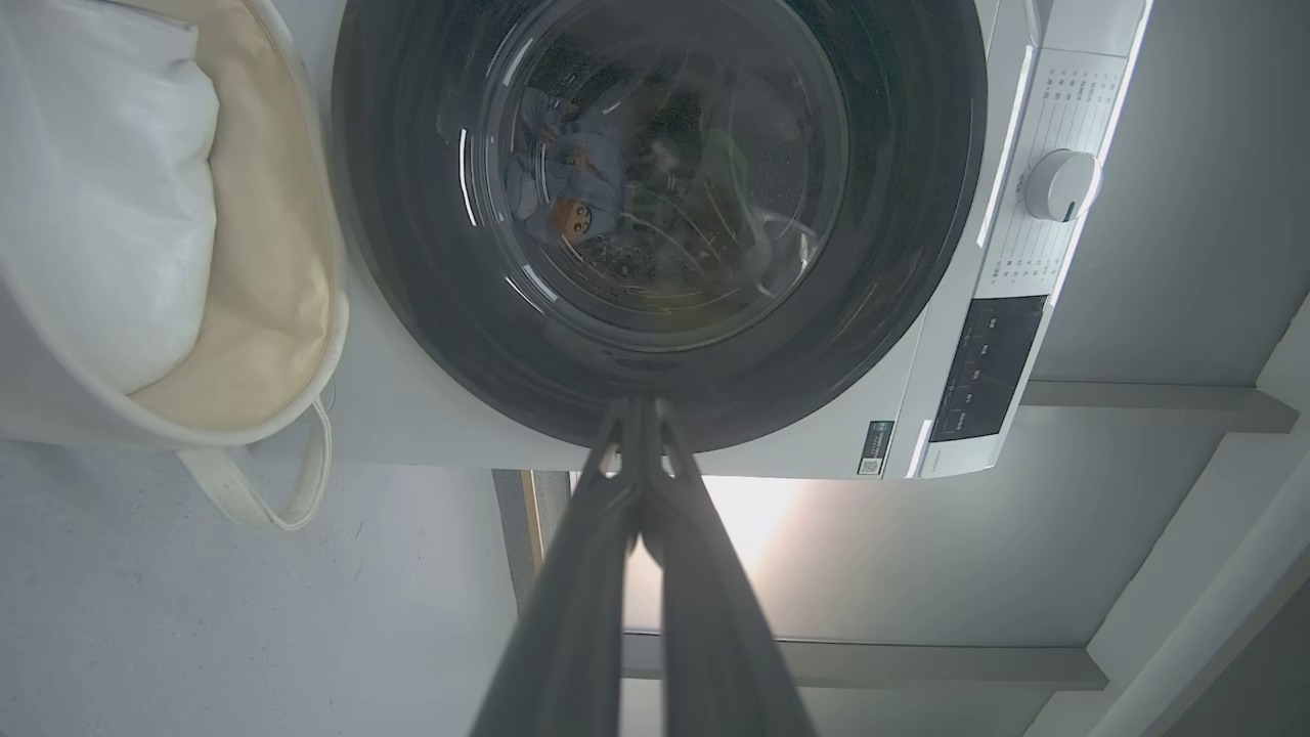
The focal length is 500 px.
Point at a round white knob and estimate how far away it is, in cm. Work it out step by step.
Location: (1061, 187)
Edge pixels: (1057, 220), (1068, 150)
Span in the image = √((1068 - 1057)² + (220 - 150)²) = 71 px
True span ≈ 6.2 cm
Distance from the camera = focal length · true span / span in the image = 500 · 6.2 / 71 = 43.7 cm
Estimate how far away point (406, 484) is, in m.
0.979
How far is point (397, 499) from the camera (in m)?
0.952
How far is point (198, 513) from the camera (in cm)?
53.5
